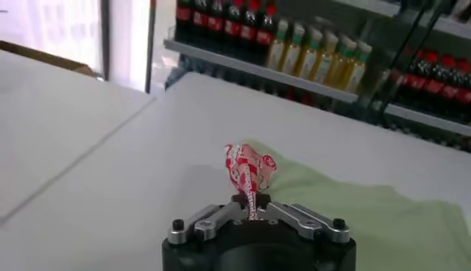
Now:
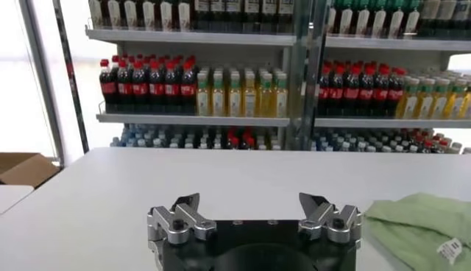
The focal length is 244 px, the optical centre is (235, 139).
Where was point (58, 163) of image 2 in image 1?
[102, 80]
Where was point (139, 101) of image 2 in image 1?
[211, 36]
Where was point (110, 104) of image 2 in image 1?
[181, 33]
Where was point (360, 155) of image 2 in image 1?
[458, 153]
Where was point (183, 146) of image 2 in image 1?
hidden
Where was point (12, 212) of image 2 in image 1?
[139, 114]
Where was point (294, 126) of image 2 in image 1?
[360, 105]
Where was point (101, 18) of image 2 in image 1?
out of view
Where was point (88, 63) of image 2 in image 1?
out of view
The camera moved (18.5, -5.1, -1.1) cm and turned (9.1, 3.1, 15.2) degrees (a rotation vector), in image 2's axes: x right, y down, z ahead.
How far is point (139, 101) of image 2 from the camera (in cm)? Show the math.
In image 1: (211, 36)
Lens distortion: small
Without the rotation = (211, 36) rotated by (-9.1, -3.1, -15.2) degrees = (179, 89)
Disparity in x = 179 - 139 = 40 px
Pixels from centre = 179 - 235 = -56 px
Depth = (focal length * move right - pixels from centre * move ahead) / disparity = (244 * 18.5 - (-56) * (-1.1)) / 40 = (4514 - 61.6) / 40 = 4452.4 / 40 = 111.3 cm
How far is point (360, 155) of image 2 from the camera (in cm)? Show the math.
In image 1: (458, 153)
Lens distortion: small
Without the rotation = (458, 153) rotated by (-9.1, -3.1, -15.2) degrees = (437, 135)
Disparity in x = 437 - 360 = 77 px
Pixels from centre = 437 - 235 = 202 px
Depth = (focal length * move right - pixels from centre * move ahead) / disparity = (244 * 18.5 - 202 * (-1.1)) / 77 = (4514 - (-222.2)) / 77 = 4736.2 / 77 = 61.5 cm
